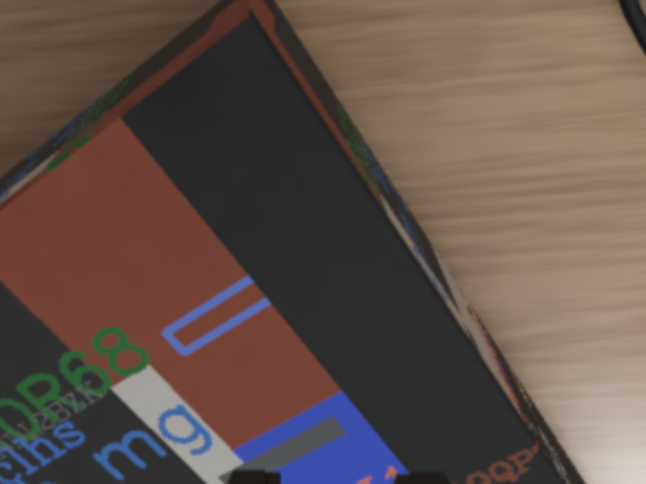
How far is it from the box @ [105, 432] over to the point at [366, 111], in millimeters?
87 millimeters
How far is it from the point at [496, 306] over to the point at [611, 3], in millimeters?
70 millimeters
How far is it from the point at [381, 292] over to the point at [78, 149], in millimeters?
56 millimeters
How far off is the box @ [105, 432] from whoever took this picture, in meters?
0.138 meters
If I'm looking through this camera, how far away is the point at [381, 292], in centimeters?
12.9 centimeters
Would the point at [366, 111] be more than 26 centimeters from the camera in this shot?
no
